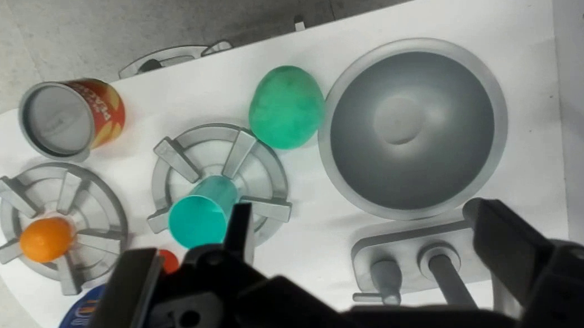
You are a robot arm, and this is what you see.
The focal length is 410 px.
nearer of the spot at 104,247 and the spot at 163,17	the spot at 104,247
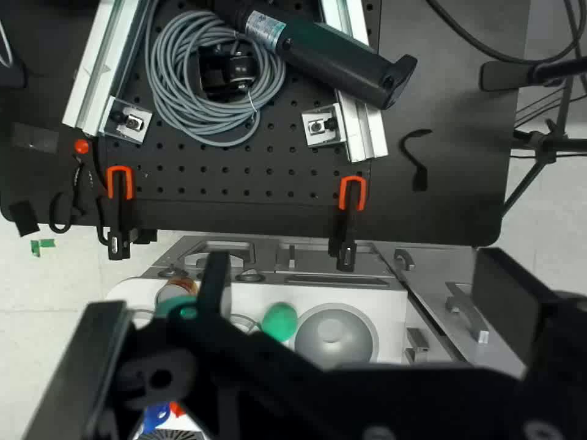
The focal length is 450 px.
nearer of the spot at 561,216 and the spot at 137,211	the spot at 137,211
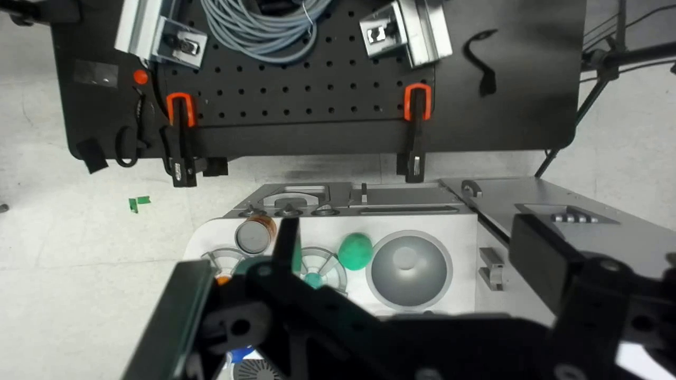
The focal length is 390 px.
nearer of the spot at 28,91 and the spot at 308,216	the spot at 308,216
